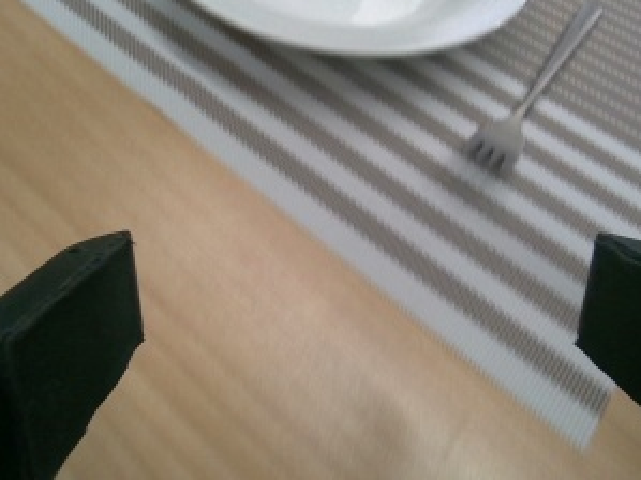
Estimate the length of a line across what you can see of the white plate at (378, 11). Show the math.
True size: about 15.0 cm
Edges: (204, 10), (517, 10)
Size in the image = 517 - 204 = 313 px
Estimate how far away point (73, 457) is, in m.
0.15
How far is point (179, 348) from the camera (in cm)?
16.9
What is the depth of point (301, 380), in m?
0.17
